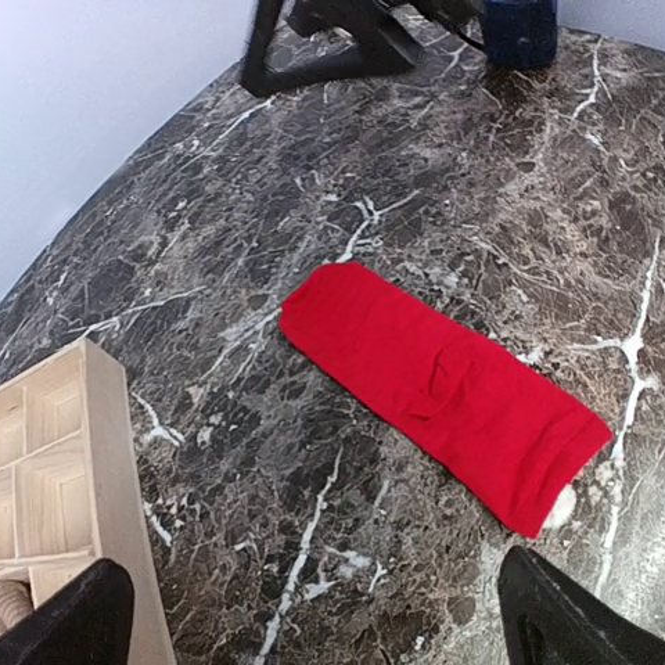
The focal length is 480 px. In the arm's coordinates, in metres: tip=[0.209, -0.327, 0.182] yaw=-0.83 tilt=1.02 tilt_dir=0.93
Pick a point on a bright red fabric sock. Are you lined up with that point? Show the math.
Bright red fabric sock: pixel (491, 419)
Going straight down, the gripper lands at: (407, 594)
Error right in the picture ~ 0.058 m
Error up in the picture ~ 0.091 m
Picture right, in the arm's axes = (cos(yaw), sin(yaw)) = (cos(-0.83), sin(-0.83)) = (0.675, -0.738)
Picture up, in the arm's axes = (-sin(yaw), cos(yaw)) = (0.738, 0.675)
Move = error right * picture right + error up * picture up = 0.058 * (0.675, -0.738) + 0.091 * (0.738, 0.675) = (0.106, 0.019) m
Target = tip + move = (0.209, -0.327) + (0.106, 0.019) = (0.315, -0.308) m
Length of the move = sqrt(0.106**2 + 0.019**2) = 0.108 m
Lined up (within 0.02 m)? 0.108 >= 0.02, so no
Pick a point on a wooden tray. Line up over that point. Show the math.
Wooden tray: pixel (47, 478)
Going straight down, the gripper lands at: (407, 594)
Error right in the picture ~ -0.262 m
Error up in the picture ~ 0.077 m
Picture right, in the arm's axes = (cos(yaw), sin(yaw)) = (cos(-0.83), sin(-0.83)) = (0.675, -0.738)
Picture up, in the arm's axes = (-sin(yaw), cos(yaw)) = (0.738, 0.675)
Move = error right * picture right + error up * picture up = -0.262 * (0.675, -0.738) + 0.077 * (0.738, 0.675) = (-0.120, 0.245) m
Target = tip + move = (0.209, -0.327) + (-0.120, 0.245) = (0.089, -0.082) m
Length of the move = sqrt((-0.120)**2 + 0.245**2) = 0.273 m
Lined up before the move (within 0.02 m)? 0.273 >= 0.02, so no
